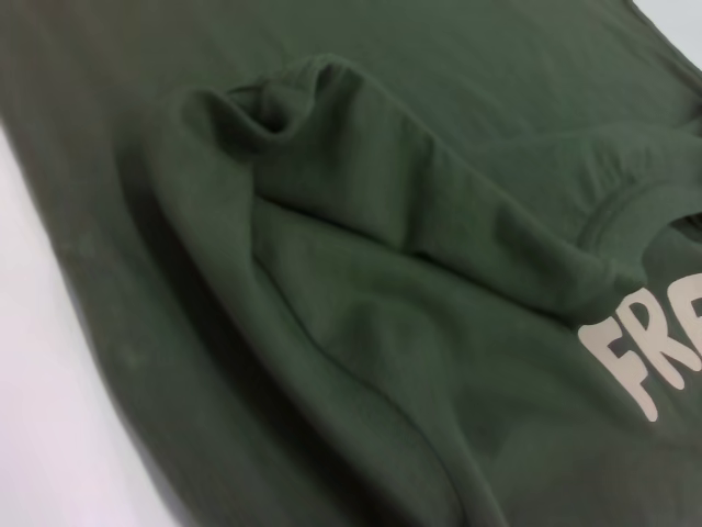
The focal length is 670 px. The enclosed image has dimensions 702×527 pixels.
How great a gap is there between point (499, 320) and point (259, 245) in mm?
101

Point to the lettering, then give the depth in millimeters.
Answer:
(657,348), 305 millimeters

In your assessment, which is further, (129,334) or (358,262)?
(358,262)

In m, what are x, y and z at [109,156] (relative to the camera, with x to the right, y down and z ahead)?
(-0.077, -0.037, 0.222)

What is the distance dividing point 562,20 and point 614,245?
0.673 ft

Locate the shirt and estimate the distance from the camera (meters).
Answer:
[351, 275], 0.237 meters

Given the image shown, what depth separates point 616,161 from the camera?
0.384m

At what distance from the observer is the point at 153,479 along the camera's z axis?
17.3cm

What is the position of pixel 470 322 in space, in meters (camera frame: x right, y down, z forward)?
(0.048, 0.021, 0.254)

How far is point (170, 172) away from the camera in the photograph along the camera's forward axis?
0.713ft

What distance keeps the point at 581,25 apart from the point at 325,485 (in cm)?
40.2

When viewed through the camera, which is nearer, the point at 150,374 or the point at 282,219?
the point at 150,374

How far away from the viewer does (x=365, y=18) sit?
1.135 feet

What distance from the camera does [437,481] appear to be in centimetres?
20.8

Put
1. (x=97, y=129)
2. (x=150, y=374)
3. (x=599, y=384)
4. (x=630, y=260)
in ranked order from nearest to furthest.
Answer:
1. (x=150, y=374)
2. (x=97, y=129)
3. (x=599, y=384)
4. (x=630, y=260)

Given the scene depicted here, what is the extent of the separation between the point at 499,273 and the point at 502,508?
9.5cm

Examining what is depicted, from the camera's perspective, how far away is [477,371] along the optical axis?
0.795 feet

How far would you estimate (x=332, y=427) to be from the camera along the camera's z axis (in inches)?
7.92

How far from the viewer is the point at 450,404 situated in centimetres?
22.7
